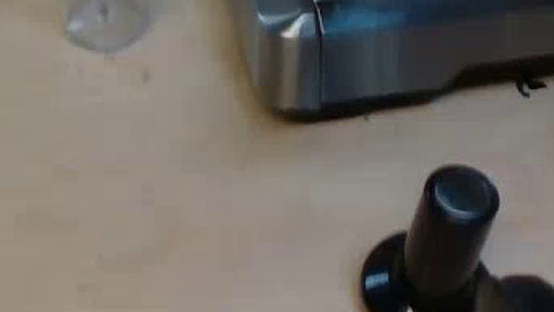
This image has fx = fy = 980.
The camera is 32 centimeters above the tabletop.
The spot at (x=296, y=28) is 5 centimeters above the tabletop.
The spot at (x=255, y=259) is 0 centimeters above the tabletop.
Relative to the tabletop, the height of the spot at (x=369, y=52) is 4 centimeters.
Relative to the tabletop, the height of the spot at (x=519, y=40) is 3 centimeters.
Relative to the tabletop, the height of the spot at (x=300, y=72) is 3 centimeters.
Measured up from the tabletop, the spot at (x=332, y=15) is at 5 centimeters.
